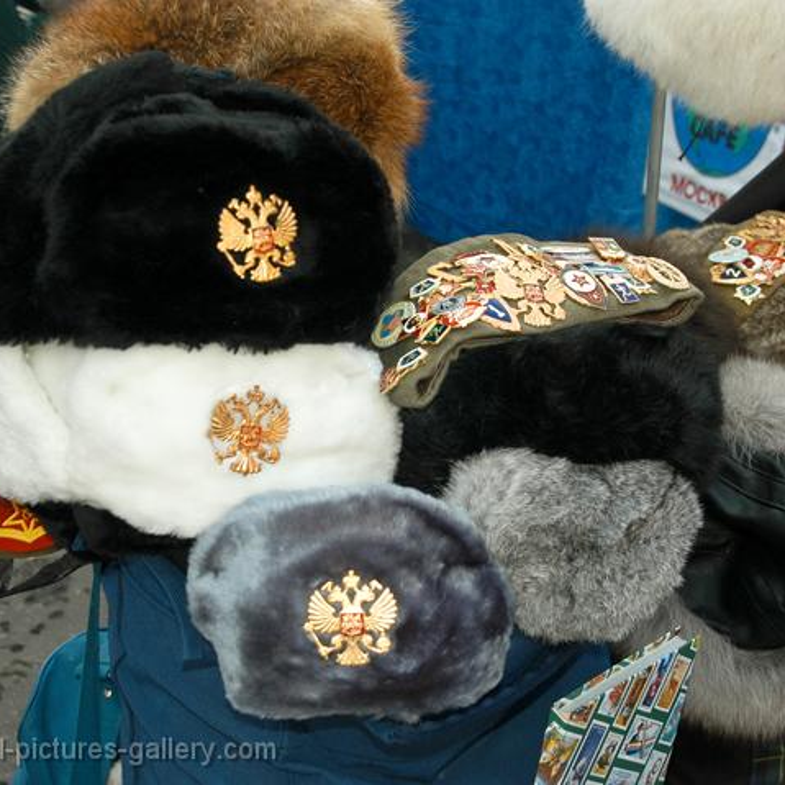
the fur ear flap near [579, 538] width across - 15 cm
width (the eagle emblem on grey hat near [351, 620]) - 5 cm
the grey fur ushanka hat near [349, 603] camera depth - 108 cm
